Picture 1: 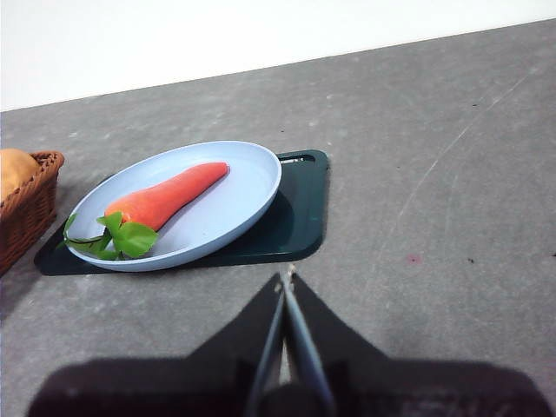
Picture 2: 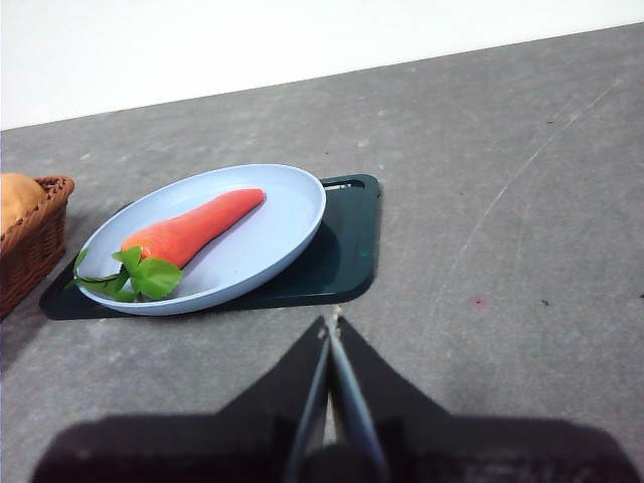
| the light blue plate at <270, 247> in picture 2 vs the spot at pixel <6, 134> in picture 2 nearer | light blue plate at <270, 247> in picture 2 |
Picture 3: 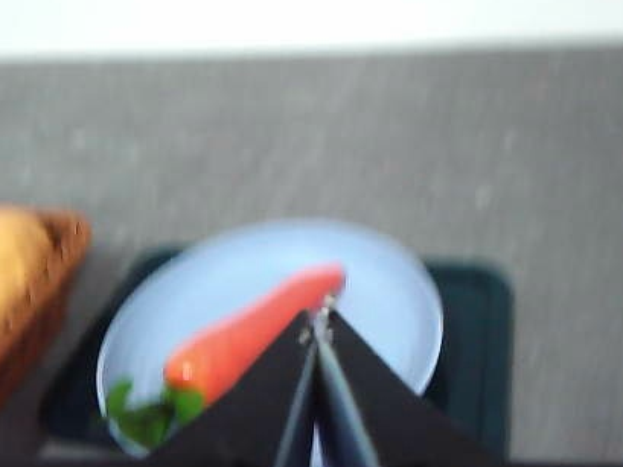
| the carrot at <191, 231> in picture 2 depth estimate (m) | 0.348 |
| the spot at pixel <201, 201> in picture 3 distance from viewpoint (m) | 0.578 |
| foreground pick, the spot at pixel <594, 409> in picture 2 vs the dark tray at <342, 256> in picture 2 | spot at pixel <594, 409> in picture 2 |
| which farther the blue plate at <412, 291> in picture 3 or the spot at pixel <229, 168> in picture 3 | spot at pixel <229, 168> in picture 3 |
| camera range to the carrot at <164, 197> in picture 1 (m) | 0.349 |
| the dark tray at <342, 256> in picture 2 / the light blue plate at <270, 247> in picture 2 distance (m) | 0.059 |
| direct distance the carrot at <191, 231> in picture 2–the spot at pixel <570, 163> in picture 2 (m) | 0.314 |
